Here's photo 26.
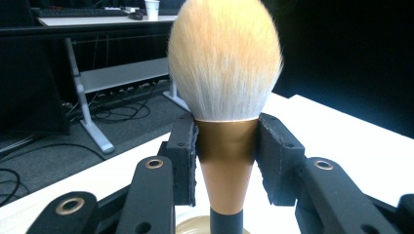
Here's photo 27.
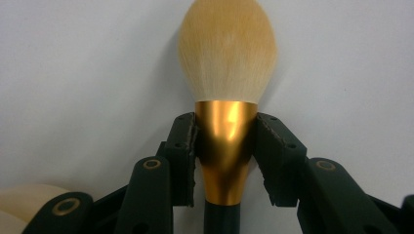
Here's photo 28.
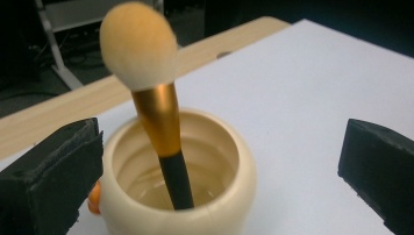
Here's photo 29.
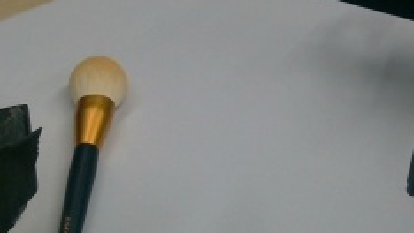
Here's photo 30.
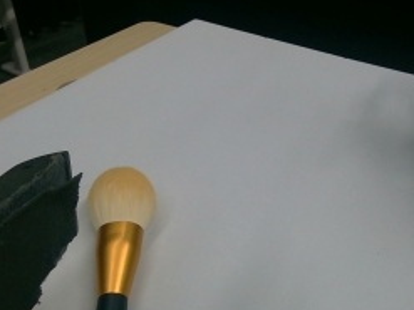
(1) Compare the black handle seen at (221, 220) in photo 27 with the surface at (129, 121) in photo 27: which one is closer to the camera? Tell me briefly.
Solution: Should be the black handle seen at (221, 220) in photo 27.
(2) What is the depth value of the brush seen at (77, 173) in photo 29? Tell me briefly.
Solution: Approximately 0.24 metres.
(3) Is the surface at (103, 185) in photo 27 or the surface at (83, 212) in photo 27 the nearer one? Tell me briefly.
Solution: Going with the surface at (83, 212) in photo 27.
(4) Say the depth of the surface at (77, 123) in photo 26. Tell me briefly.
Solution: Around 1.59 metres.
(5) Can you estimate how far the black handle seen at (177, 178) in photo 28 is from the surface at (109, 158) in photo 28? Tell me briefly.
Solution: Straight line: 0.04 metres.
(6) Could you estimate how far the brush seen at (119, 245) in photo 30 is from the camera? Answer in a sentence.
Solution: The brush seen at (119, 245) in photo 30 sits about 0.23 metres away.
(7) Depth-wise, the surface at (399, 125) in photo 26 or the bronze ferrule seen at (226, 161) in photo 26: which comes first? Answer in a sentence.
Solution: The bronze ferrule seen at (226, 161) in photo 26 is nearer the lens.
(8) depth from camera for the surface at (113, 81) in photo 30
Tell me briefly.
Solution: Depth: 0.43 metres.
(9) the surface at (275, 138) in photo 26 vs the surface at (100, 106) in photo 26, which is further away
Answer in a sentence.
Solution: The farther one is the surface at (100, 106) in photo 26.
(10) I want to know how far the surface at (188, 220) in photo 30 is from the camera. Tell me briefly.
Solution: Looks like 0.27 metres.
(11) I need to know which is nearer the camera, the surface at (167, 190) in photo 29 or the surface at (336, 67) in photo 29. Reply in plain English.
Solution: The surface at (167, 190) in photo 29, by the look of it.
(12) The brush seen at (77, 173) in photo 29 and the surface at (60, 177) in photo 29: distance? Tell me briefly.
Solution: Around 0.02 metres, point to point.
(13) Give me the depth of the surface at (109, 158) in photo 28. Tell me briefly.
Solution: Maybe 0.16 metres.
